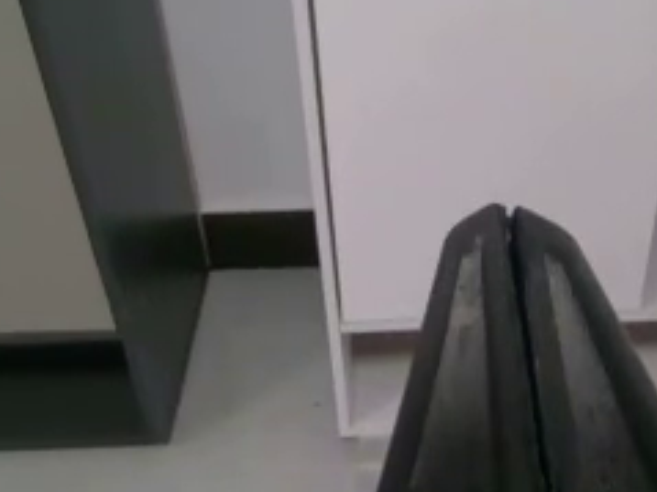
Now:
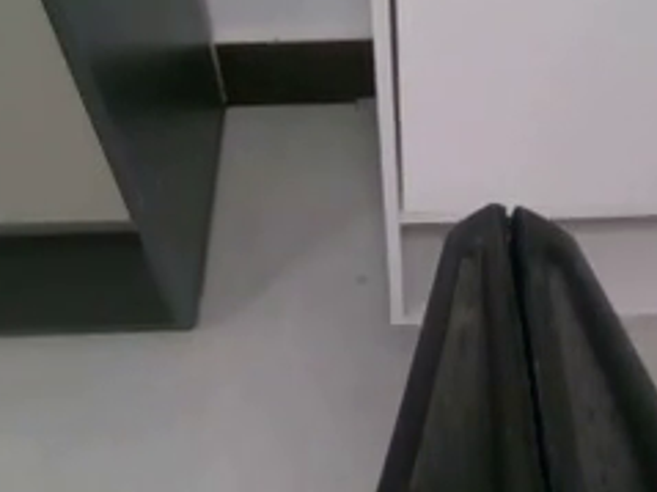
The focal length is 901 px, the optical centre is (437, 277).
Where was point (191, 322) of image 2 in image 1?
[166, 438]
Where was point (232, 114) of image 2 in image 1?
[213, 276]
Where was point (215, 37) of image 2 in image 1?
[202, 208]
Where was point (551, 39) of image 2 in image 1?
[449, 166]
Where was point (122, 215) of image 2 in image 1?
[109, 325]
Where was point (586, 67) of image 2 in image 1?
[480, 189]
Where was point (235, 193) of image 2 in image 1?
[211, 337]
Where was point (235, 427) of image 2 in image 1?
out of view
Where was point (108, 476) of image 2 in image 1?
out of view
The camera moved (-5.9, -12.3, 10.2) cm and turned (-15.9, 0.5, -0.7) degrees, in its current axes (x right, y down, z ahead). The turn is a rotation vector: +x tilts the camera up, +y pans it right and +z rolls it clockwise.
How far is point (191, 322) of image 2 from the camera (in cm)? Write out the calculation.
Same point in image 1: (166, 438)
Lens distortion: small
Without the rotation = (166, 438) rotated by (15.9, -0.5, 0.7) degrees = (160, 183)
Disparity in y = 183 - 322 = -139 px
Pixels from centre = 183 - 277 = -94 px
Depth = (focal length * move down - pixels from centre * move ahead) / disparity = (901 * (-12.3) - (-94) * 10.2) / (-139) = (-11082.3 - (-958.8)) / (-139) = -10123.5 / (-139) = 72.8 cm
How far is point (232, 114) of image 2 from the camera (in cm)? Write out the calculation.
Same point in image 1: (213, 276)
Lens distortion: small
Without the rotation = (213, 276) rotated by (15.9, -0.5, 0.7) degrees = (197, 16)
Disparity in y = 16 - 114 = -98 px
Pixels from centre = 16 - 277 = -261 px
Depth = (focal length * move down - pixels from centre * move ahead) / disparity = (901 * (-12.3) - (-261) * 10.2) / (-98) = (-11082.3 - (-2662.2)) / (-98) = -8420.1 / (-98) = 85.9 cm
